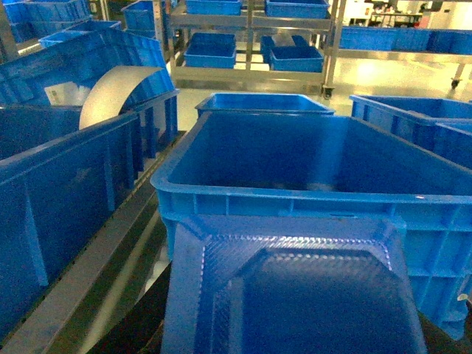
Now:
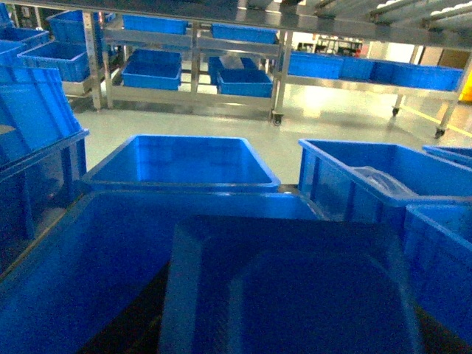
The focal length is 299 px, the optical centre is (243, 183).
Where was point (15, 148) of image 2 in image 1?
[147, 92]
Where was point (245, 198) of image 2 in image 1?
[311, 117]
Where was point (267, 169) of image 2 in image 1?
[325, 106]
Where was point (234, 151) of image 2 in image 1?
[294, 105]
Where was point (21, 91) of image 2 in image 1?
[145, 54]
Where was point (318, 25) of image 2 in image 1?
out of view
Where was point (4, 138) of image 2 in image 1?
[141, 83]
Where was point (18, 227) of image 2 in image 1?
[147, 148]
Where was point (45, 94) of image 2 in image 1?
[155, 58]
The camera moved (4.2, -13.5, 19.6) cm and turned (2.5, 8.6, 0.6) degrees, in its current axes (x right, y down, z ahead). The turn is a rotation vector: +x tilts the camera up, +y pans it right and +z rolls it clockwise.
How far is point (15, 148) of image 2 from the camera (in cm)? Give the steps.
Same point in image 1: (147, 92)
Lens distortion: small
Corrected for the turn = (147, 92) rotated by (-2.5, -8.6, -0.6) degrees = (95, 102)
Parallax in x = 95 - 15 = 80 px
Pixels from centre = 95 - 243 = -148 px
Depth = (focal length × move right - pixels from centre × move ahead) / parallax = (299 × 4.2 - (-148) × 19.6) / 80 = (1255.8 - (-2900.8)) / 80 = 4156.6 / 80 = 52.0 cm
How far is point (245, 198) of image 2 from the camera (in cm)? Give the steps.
Same point in image 1: (311, 117)
Lens distortion: small
Corrected for the turn = (311, 117) rotated by (-2.5, -8.6, -0.6) degrees = (264, 131)
Parallax in y = 131 - 198 = -67 px
Pixels from centre = 131 - 183 = -52 px
Depth = (focal length × move down - pixels from centre × move ahead) / parallax = (299 × (-13.5) - (-52) × 19.6) / (-67) = (-4036.5 - (-1019.2)) / (-67) = -3017.3 / (-67) = 45.0 cm
